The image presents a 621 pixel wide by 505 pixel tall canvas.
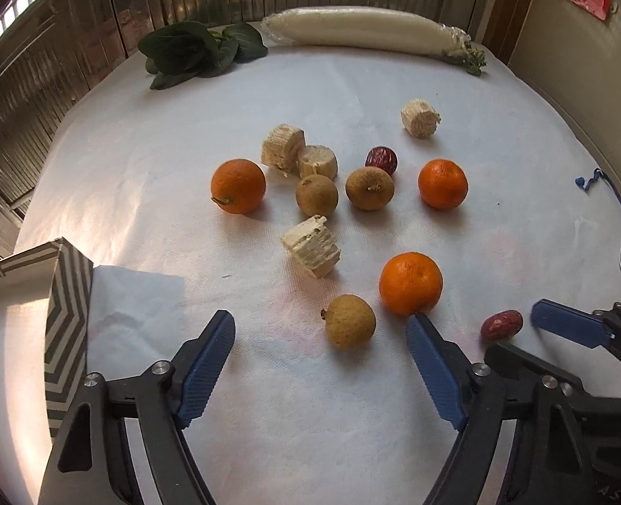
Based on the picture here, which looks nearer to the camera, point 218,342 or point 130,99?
point 218,342

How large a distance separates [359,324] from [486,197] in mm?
146

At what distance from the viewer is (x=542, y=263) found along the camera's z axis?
0.14 meters

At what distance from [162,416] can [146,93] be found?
36.3 cm

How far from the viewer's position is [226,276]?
138 millimetres

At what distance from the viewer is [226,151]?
184 mm

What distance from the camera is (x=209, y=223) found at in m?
0.15

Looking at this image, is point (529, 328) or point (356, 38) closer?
point (529, 328)

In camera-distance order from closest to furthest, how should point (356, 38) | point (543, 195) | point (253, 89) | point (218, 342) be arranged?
point (218, 342), point (543, 195), point (253, 89), point (356, 38)

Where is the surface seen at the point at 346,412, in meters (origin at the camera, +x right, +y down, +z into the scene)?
(0.016, 0.075, 0.107)

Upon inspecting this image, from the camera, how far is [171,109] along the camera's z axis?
0.723 feet

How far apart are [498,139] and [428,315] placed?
212 mm

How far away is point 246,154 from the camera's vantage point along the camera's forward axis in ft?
0.59

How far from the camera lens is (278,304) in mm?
132

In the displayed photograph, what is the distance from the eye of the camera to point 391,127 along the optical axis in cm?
19.9

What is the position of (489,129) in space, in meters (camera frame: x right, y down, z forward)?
(0.188, -0.130, 0.210)

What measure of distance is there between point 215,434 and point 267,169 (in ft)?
0.54

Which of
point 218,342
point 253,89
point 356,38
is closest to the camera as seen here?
point 218,342

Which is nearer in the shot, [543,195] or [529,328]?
[529,328]

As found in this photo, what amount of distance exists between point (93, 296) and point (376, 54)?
409 mm

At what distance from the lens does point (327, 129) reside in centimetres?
19.4

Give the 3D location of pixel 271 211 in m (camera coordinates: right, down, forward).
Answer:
(-0.023, -0.024, 0.158)

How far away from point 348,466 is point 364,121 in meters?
0.24
